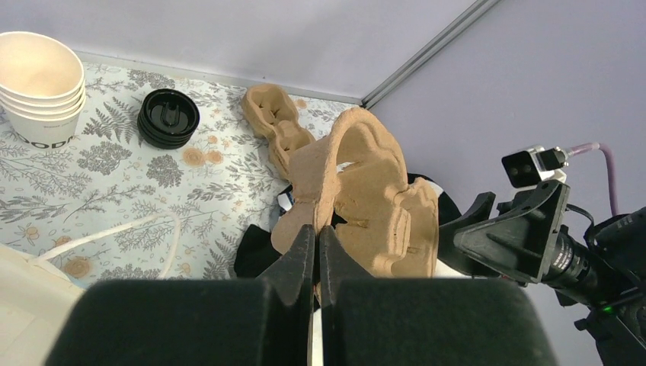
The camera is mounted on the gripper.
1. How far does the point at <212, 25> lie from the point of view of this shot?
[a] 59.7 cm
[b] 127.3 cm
[a]
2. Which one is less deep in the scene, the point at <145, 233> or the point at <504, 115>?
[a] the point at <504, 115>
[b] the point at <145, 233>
[b]
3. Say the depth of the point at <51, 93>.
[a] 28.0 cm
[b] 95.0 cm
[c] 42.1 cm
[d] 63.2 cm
[c]
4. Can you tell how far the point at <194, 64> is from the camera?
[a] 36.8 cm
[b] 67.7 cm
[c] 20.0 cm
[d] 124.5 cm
[b]
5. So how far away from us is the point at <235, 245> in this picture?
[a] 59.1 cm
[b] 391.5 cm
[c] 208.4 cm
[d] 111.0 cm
[a]
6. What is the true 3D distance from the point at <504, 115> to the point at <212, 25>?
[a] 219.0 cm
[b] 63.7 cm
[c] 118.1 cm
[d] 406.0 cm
[b]
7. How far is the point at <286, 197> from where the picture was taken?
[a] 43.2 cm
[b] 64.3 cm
[b]
